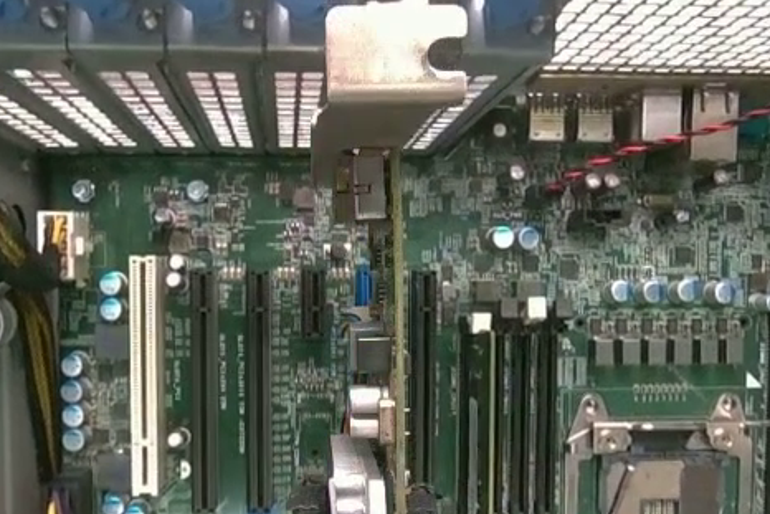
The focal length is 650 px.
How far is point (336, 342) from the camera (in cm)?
25.0
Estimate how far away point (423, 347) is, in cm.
24.4
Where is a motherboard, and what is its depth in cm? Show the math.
Position in the image: (590, 308)
Opposite edges: (66, 381), (768, 369)
Size in the image = √((768 - 66)² + (381 - 369)²) = 702 px
True size ≈ 27.6 cm
Distance = focal length · true size / size in the image = 650 · 27.6 / 702 = 25.6 cm
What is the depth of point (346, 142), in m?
0.124
